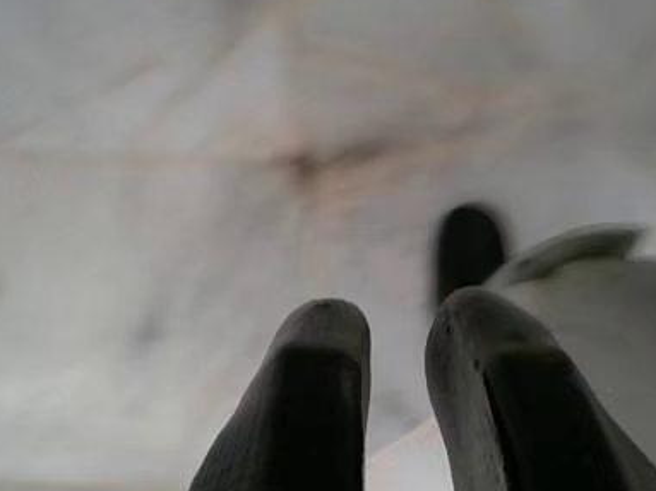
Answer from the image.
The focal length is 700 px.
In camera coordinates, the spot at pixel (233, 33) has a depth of 702 mm.
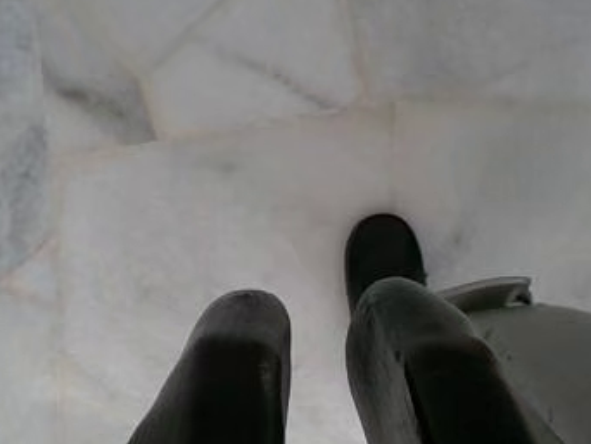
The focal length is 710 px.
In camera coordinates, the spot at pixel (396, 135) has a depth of 672 mm.
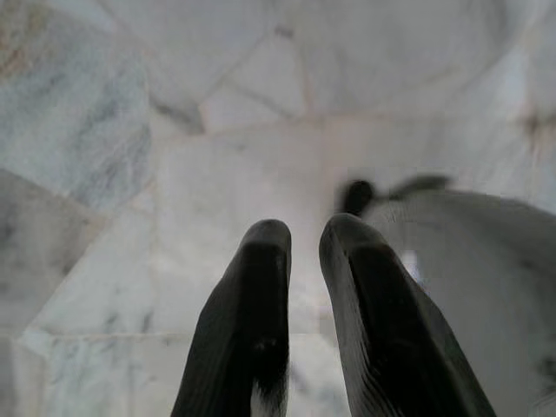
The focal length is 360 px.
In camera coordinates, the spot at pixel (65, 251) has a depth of 728 mm.
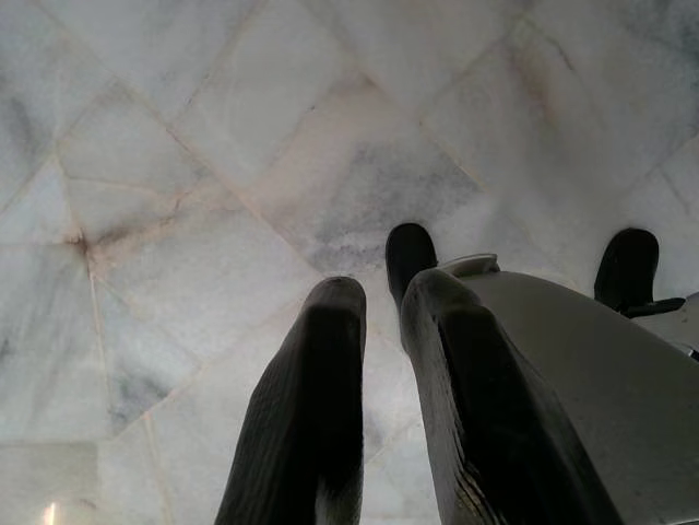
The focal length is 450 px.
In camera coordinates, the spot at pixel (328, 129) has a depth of 665 mm.
